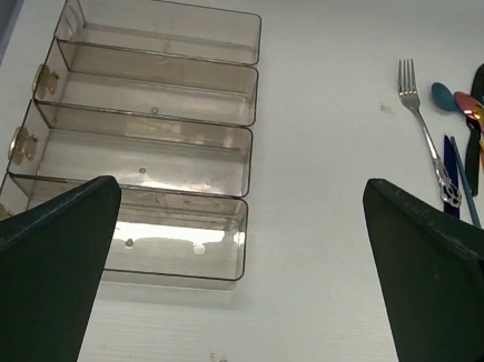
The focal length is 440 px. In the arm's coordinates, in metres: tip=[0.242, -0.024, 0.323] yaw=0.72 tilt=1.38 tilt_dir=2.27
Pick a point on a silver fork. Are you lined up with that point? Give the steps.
Silver fork: at (451, 195)
Where the gripper would land if lowered straight down: (204, 304)
Error right in the picture ~ 0.279 m
Error up in the picture ~ 0.126 m
Picture right, in the arm's axes = (cos(yaw), sin(yaw)) = (cos(0.72), sin(0.72)) = (0.752, 0.659)
Picture up, in the arm's axes = (-sin(yaw), cos(yaw)) = (-0.659, 0.752)
Move = error right * picture right + error up * picture up = 0.279 * (0.752, 0.659) + 0.126 * (-0.659, 0.752) = (0.127, 0.279) m
Goal = tip + move = (0.242, -0.024) + (0.127, 0.279) = (0.369, 0.255) m
Length of the move = sqrt(0.127**2 + 0.279**2) = 0.307 m
Lined up (within 0.02 m)? 0.307 >= 0.02, so no
